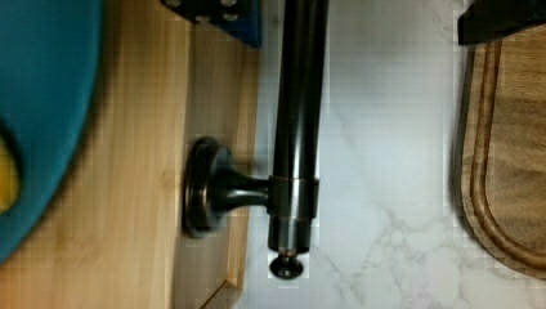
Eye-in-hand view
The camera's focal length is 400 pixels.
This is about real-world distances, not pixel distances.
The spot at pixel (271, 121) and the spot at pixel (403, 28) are 10.8 cm apart.
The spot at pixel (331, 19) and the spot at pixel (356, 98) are 5.7 cm apart.
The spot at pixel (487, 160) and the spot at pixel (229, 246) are 17.2 cm apart.
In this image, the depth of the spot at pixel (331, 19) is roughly 27.6 cm.
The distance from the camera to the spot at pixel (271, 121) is 27.9 cm.
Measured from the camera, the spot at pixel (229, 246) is 26.6 cm away.
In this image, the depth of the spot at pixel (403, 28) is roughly 26.6 cm.
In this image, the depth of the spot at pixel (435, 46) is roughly 26.2 cm.
